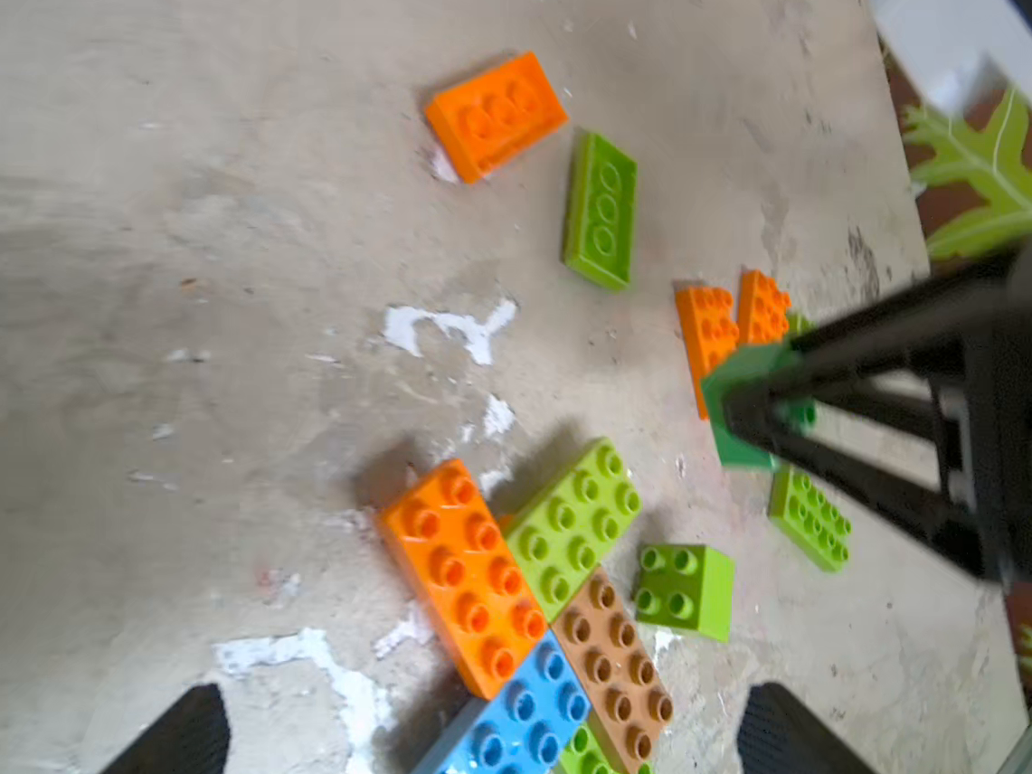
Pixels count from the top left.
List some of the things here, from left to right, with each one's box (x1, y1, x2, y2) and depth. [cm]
1. orange toy brick: [379, 459, 547, 700]; 18.7 cm
2. orange toy brick: [426, 52, 567, 184]; 23.9 cm
3. green toy brick: [503, 439, 642, 622]; 21.8 cm
4. green toy brick: [563, 132, 638, 290]; 27.4 cm
5. green toy brick: [634, 544, 734, 642]; 24.4 cm
6. orange toy brick: [676, 288, 740, 420]; 30.5 cm

